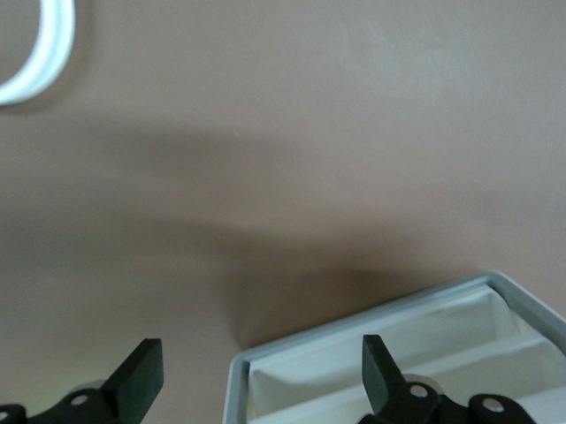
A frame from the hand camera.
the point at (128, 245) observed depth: 31.5 centimetres
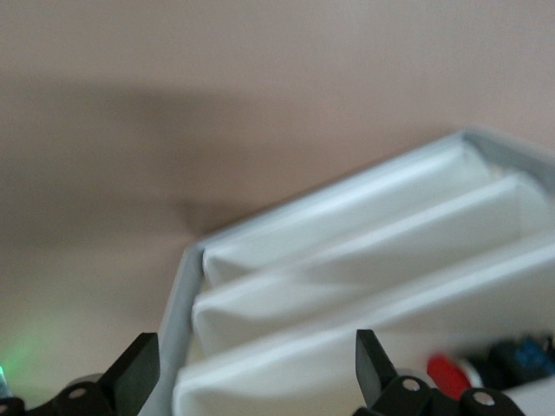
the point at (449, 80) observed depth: 27.5 centimetres
